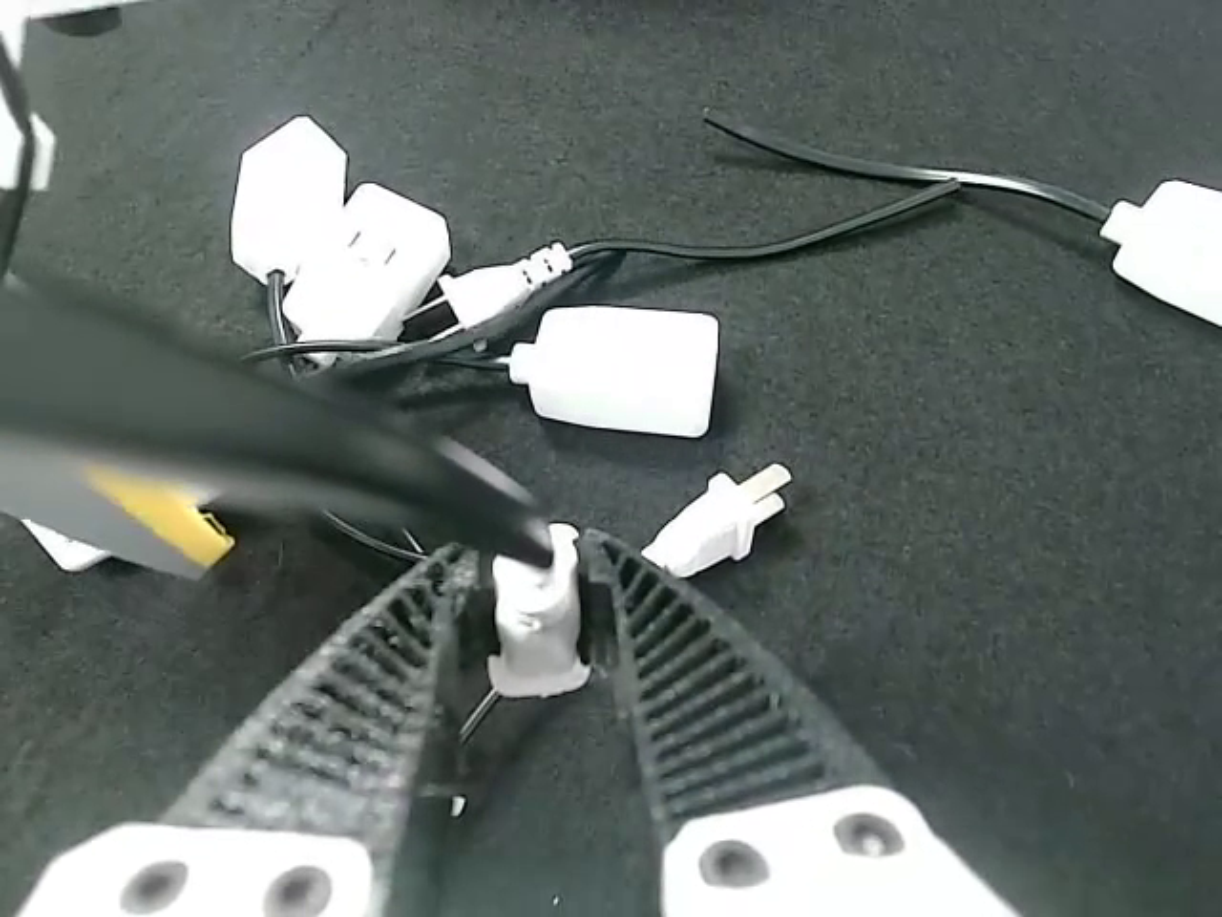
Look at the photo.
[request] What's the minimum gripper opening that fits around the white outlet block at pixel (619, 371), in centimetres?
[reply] 3.2cm
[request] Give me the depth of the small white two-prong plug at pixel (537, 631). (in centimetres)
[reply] 12.0cm
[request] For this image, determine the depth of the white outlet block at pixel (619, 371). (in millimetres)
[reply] 223mm
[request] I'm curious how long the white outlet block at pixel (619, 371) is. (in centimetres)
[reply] 5.6cm
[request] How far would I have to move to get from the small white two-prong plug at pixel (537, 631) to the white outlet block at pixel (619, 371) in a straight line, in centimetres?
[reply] 11.3cm
